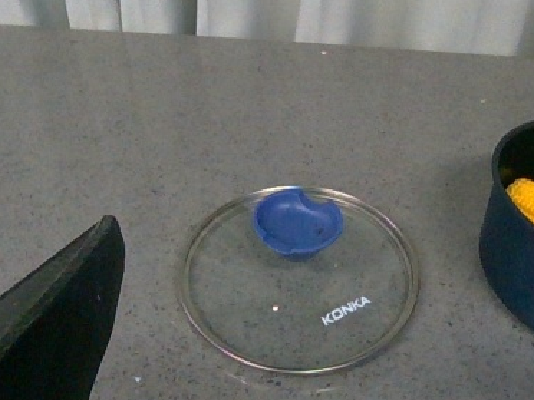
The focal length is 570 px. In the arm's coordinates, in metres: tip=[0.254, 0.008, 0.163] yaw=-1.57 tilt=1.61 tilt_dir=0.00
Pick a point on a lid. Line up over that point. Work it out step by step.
Lid: at (299, 277)
Where the gripper would land: below the image
Error right in the image ≈ 0.003 m
Error up in the image ≈ 0.227 m
Image right, in the arm's axes = (cos(yaw), sin(yaw)) = (cos(-1.57), sin(-1.57)) = (0.001, -1.000)
Image up, in the arm's axes = (-sin(yaw), cos(yaw)) = (1.000, 0.001)
Move = error right × image right + error up × image up = 0.003 × (0.001, -1.000) + 0.227 × (1.000, 0.001) = (0.227, -0.003) m
New position = tip + move = (0.254, 0.008) + (0.227, -0.003) = (0.481, 0.005) m
Distance to move = √(0.227² + (-0.003)²) = 0.227 m
Lined up before moving (within 0.02 m)? 0.227 ≥ 0.02, so no
